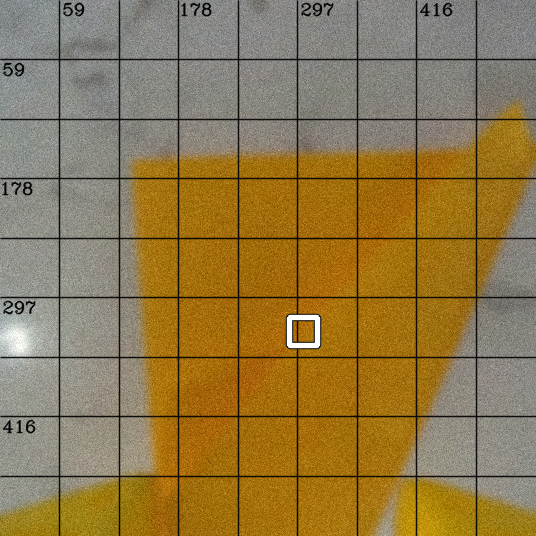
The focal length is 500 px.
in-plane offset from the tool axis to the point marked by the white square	right: 0.5 cm and up: 2.0 cm
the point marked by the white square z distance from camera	11.2 cm
